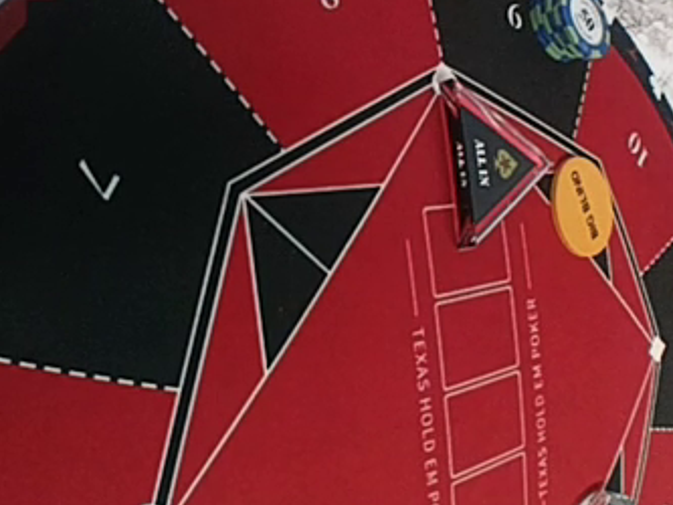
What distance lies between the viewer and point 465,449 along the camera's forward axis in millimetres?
272

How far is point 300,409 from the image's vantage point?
9.03 inches

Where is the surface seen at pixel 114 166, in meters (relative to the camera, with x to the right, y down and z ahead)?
(-0.067, -0.026, 0.199)

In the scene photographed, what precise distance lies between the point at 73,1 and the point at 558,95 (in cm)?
23.3

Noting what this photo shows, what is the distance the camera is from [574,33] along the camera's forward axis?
30.4cm

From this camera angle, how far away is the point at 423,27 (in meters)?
0.275

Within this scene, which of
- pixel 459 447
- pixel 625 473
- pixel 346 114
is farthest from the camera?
pixel 625 473

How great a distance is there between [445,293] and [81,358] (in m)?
0.143

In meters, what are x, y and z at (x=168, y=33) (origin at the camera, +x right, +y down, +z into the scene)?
(-0.054, -0.072, 0.211)

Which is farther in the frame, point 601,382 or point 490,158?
point 601,382

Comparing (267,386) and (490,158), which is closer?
(267,386)

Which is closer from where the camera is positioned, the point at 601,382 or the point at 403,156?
the point at 403,156

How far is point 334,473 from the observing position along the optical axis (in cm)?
23.6

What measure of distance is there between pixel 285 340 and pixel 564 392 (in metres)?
0.155

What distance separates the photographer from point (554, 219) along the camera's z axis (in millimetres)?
311

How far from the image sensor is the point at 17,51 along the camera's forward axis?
18.3 cm

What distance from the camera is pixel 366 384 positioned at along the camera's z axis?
0.245 meters

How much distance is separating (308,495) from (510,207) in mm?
142

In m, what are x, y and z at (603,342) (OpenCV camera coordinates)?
(0.136, 0.046, 0.330)

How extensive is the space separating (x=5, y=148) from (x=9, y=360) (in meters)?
0.062

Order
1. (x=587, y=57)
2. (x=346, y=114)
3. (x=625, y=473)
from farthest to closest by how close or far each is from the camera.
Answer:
(x=625, y=473) > (x=587, y=57) > (x=346, y=114)

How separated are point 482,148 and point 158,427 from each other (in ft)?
0.551

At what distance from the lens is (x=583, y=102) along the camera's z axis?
33.5 centimetres
